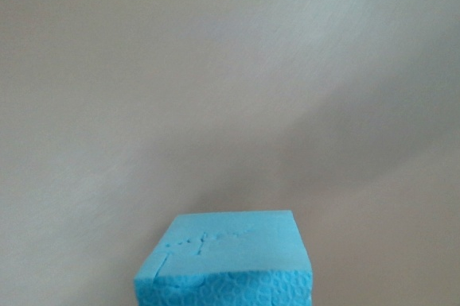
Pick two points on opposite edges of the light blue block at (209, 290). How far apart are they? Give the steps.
Actual size ~ 5.8 cm
Opposite edges: (136, 293), (310, 288)
Apparent size = sqrt((310 - 136)**2 + (293 - 288)**2) = 174 px
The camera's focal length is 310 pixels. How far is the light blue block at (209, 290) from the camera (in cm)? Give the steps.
Depth = focal length * actual size / apparent size = 310 * 5.8 / 174 = 10.3 cm
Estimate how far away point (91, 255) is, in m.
0.292
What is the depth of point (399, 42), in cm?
24.6
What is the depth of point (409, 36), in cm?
24.5
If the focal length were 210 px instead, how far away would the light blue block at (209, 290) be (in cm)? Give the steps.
Depth = focal length * actual size / apparent size = 210 * 5.8 / 174 = 7.0 cm
